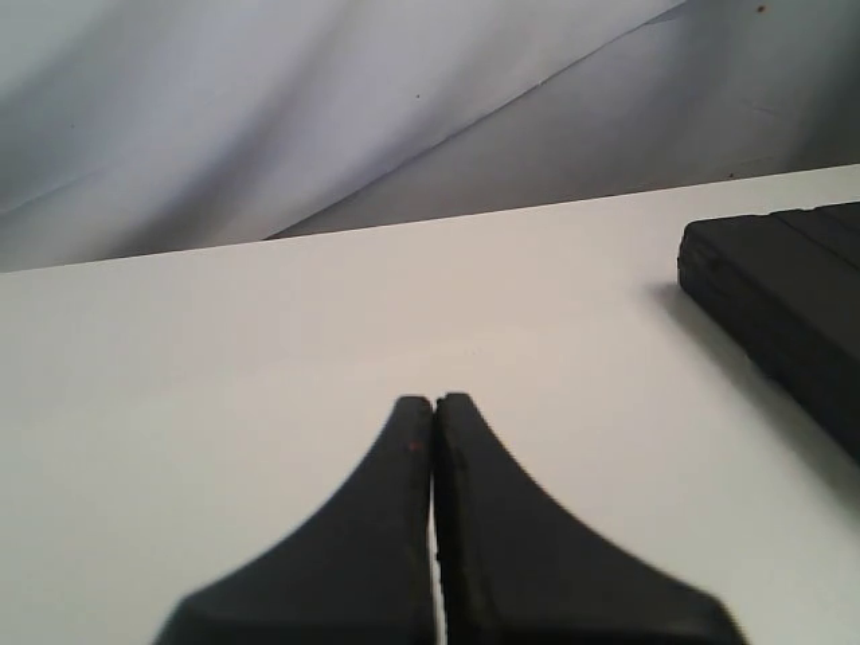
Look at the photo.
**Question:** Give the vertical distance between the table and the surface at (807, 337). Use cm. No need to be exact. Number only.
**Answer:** 5

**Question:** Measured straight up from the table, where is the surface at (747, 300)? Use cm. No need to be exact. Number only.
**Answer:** 4

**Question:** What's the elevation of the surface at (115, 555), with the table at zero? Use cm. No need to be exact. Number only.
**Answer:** 0

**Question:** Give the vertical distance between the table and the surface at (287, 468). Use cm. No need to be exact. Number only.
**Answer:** 0

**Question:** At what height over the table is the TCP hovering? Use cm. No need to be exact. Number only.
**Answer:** 19

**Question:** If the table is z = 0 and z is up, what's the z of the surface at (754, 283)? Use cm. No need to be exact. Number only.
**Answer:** 5

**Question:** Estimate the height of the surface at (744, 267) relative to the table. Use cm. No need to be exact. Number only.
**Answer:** 6

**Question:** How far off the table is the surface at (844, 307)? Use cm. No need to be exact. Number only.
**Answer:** 5

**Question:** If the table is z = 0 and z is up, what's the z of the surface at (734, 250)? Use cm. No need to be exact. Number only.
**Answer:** 5

